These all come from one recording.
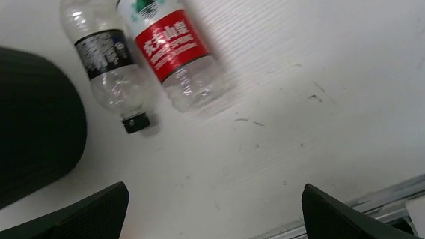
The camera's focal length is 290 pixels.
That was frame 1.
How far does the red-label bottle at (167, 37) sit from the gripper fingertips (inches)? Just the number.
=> 7.5
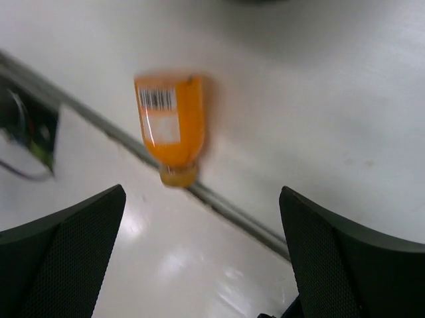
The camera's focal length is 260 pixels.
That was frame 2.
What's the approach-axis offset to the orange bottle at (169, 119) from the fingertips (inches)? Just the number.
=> 3.6
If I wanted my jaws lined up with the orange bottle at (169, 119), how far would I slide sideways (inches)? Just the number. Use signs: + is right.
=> -1.3
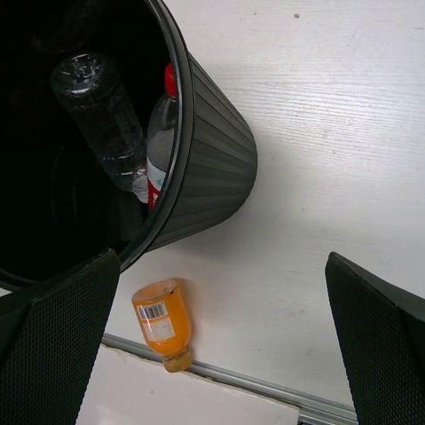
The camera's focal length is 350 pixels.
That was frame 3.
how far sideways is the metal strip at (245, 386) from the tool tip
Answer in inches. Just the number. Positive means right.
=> 0.7
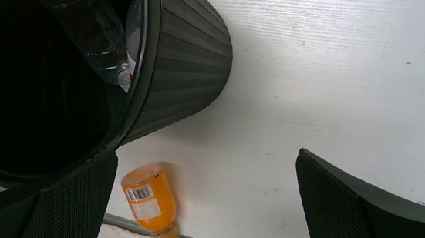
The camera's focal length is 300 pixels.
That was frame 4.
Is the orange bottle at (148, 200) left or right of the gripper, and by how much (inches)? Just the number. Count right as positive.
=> -3.6
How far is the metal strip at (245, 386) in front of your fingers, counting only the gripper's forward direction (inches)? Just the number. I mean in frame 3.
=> 1.6
